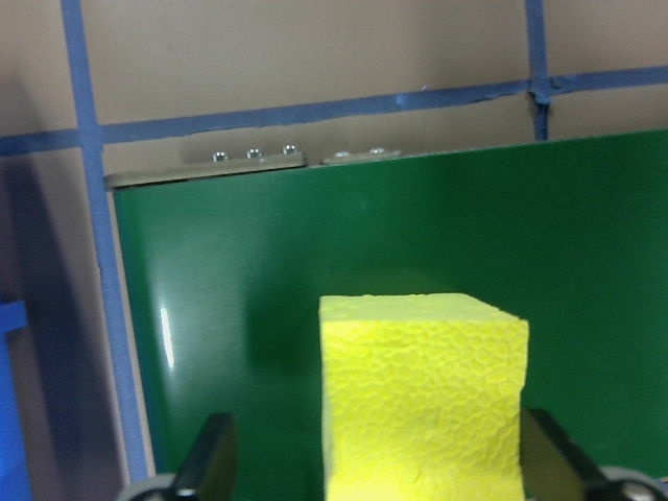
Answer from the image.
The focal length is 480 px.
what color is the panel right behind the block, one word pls green
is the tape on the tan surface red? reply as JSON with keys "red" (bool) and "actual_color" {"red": false, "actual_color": "blue"}
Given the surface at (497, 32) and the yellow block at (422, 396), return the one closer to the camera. yellow block at (422, 396)
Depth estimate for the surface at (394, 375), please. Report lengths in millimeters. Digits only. 143
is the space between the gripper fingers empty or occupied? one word occupied
